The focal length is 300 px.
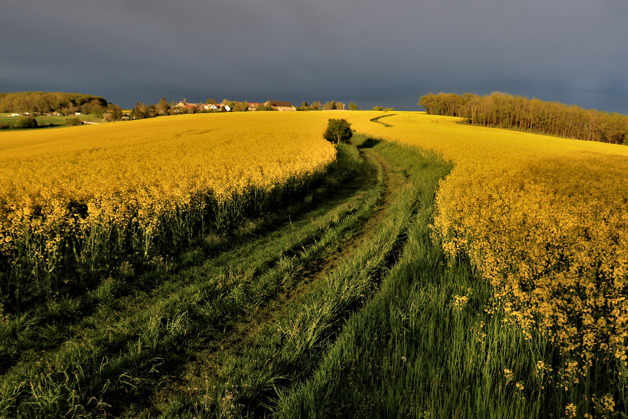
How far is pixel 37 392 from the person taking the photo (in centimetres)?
328

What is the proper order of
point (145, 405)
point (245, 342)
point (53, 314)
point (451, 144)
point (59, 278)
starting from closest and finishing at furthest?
point (145, 405)
point (245, 342)
point (53, 314)
point (59, 278)
point (451, 144)

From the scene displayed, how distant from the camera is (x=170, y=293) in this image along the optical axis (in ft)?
18.5

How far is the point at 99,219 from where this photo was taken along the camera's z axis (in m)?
7.43

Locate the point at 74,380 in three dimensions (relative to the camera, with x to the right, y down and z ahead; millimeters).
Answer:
(-2555, 1877, 3499)

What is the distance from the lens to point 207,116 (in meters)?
57.4

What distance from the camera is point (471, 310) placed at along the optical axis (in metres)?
3.70

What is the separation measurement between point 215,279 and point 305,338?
8.89ft

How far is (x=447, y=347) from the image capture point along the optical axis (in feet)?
10.0

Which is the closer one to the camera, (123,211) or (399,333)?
(399,333)

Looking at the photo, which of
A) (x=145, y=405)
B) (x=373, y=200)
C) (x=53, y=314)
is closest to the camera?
(x=145, y=405)

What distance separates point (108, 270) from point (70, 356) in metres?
2.69

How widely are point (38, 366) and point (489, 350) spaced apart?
4.96 metres

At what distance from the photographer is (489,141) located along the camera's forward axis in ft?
85.1

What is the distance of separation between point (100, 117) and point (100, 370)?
7464cm

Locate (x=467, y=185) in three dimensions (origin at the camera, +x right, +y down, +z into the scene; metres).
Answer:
(4.35, -0.66, 8.16)

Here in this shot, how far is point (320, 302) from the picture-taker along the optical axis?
472 centimetres

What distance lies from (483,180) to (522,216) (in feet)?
14.0

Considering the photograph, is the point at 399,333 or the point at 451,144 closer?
the point at 399,333

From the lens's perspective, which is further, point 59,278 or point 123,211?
point 123,211

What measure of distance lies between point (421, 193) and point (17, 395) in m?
11.3

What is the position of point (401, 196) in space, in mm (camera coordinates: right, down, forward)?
(3509, -469, 11702)

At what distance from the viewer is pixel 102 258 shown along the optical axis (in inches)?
254
